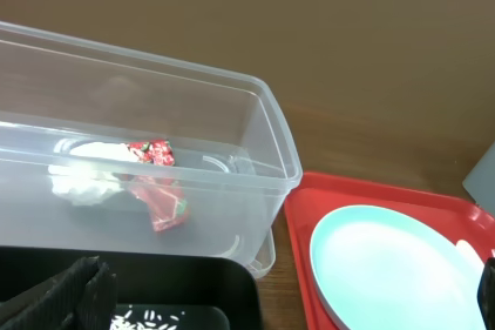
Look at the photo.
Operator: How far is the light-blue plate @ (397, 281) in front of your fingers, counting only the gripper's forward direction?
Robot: That'd be 193 mm.
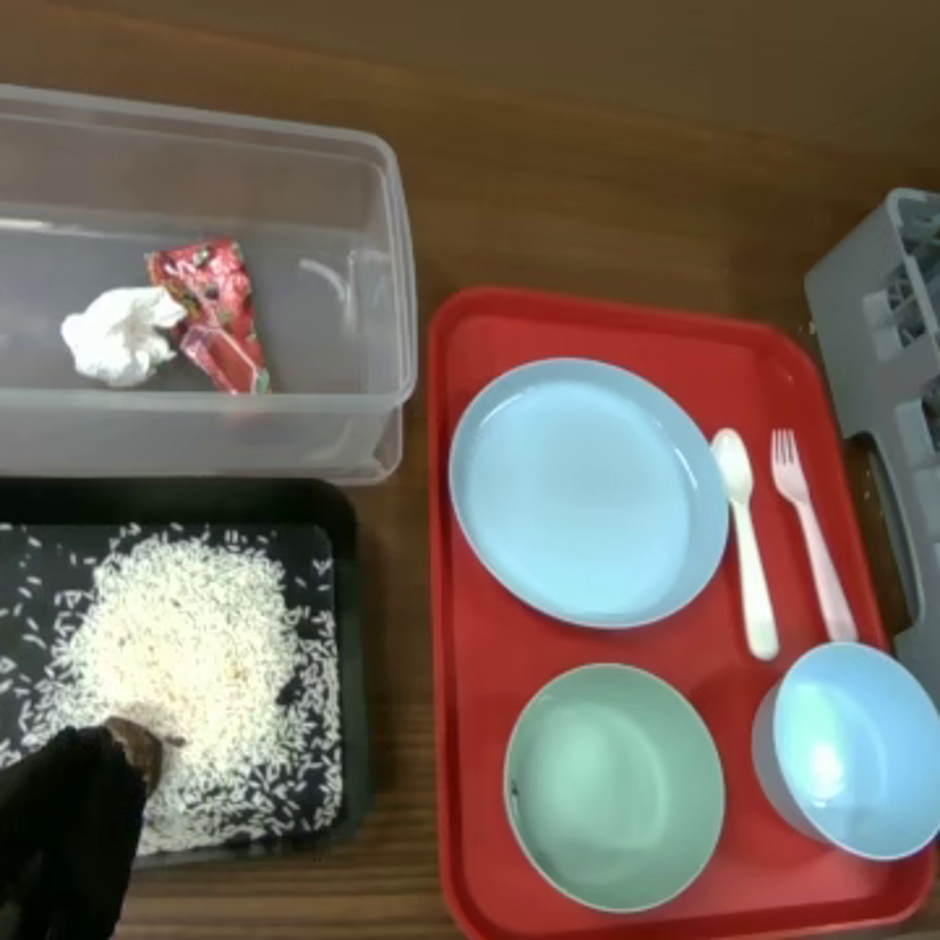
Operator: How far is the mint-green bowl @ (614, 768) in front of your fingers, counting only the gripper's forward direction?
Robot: That'd be 280 mm.
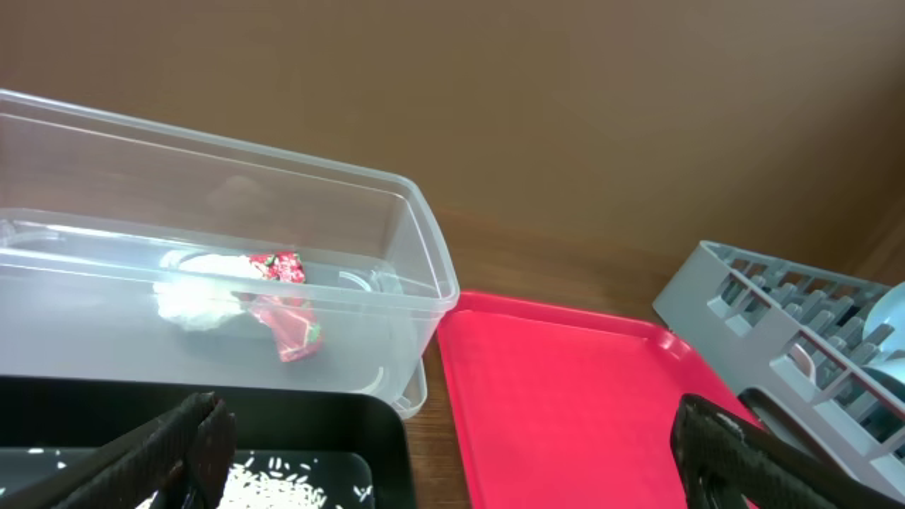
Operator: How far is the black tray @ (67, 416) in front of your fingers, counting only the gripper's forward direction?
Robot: That'd be 92 mm.
